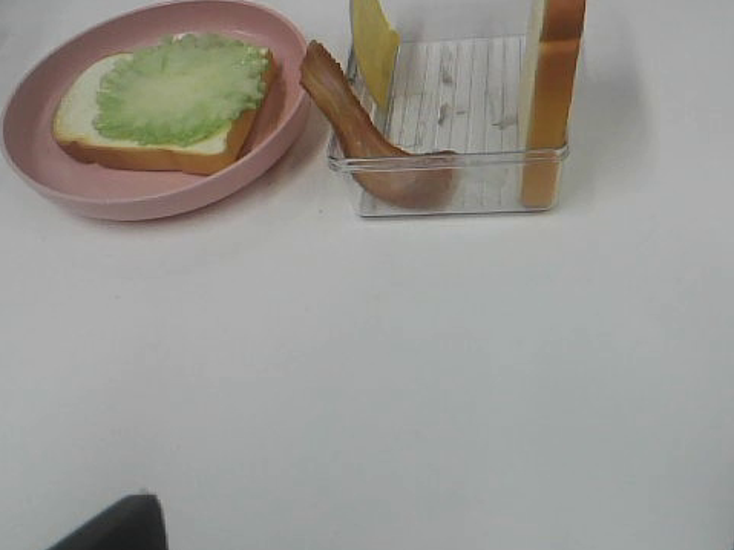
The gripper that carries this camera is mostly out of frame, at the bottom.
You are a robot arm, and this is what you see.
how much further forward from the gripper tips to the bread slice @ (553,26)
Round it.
28 centimetres
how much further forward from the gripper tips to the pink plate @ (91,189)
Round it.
39 centimetres
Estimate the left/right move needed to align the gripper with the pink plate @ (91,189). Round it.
21 centimetres left
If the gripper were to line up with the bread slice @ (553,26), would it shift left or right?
Right
